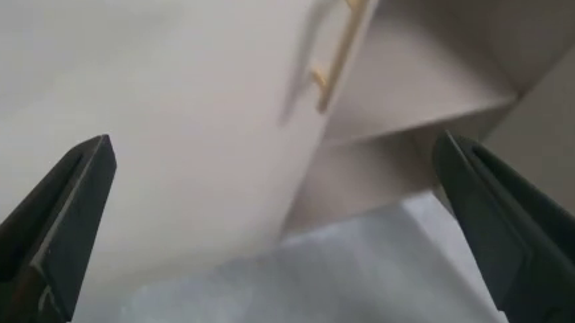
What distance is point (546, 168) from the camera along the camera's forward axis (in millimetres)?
745

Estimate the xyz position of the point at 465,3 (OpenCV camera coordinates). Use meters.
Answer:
(0.305, -0.274, 0.782)

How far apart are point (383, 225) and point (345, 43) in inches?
27.54

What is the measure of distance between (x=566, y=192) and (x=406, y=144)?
35.0 cm

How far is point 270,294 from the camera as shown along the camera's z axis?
0.875 metres

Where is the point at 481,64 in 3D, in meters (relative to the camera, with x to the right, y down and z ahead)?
(0.329, -0.166, 0.775)

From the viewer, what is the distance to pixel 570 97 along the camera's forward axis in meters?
0.681

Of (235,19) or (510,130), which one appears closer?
(235,19)

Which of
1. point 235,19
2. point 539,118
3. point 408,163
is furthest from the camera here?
point 408,163

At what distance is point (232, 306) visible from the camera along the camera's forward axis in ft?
2.774

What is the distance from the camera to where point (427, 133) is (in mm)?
946

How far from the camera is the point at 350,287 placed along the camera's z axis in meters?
0.923

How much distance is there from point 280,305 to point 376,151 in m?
0.403

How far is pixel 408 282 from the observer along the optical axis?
963mm

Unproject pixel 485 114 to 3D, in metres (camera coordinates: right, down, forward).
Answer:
(0.351, -0.084, 0.811)

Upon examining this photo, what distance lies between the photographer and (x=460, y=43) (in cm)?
78.5

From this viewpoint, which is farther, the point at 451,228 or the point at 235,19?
the point at 451,228

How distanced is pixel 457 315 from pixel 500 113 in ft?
1.470

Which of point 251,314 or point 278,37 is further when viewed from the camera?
point 251,314

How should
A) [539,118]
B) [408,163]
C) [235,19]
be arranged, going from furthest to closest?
[408,163] > [539,118] > [235,19]

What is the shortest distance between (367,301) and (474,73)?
1.607 feet

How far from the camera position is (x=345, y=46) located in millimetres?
382

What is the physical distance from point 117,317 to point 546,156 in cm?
79.7
